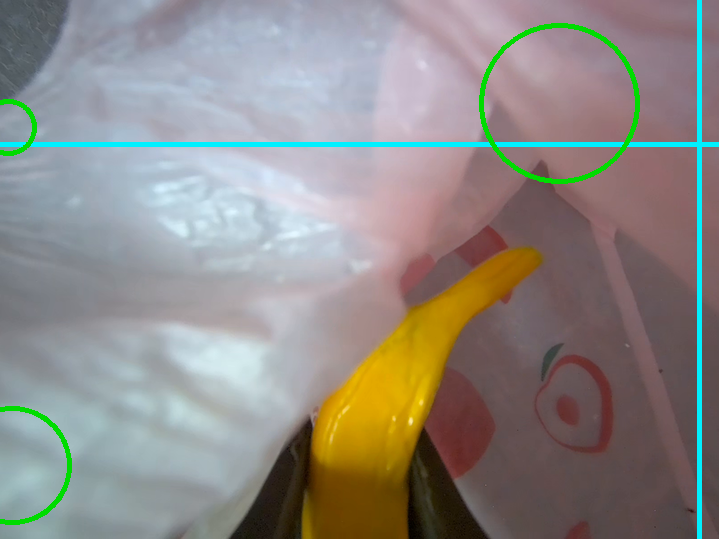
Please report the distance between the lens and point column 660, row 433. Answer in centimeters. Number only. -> 17.8
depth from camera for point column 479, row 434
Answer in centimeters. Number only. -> 17.6
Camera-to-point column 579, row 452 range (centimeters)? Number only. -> 17.6
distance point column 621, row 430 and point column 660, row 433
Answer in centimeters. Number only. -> 2.2
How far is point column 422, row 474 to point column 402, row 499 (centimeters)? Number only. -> 0.8
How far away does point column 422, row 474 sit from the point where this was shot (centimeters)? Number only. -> 7.2
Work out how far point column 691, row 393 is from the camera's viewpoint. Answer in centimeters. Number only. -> 18.2
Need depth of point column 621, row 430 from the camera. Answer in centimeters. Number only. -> 17.8
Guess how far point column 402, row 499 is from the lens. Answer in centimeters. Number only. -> 7.4
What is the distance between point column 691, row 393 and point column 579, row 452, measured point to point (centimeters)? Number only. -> 7.4
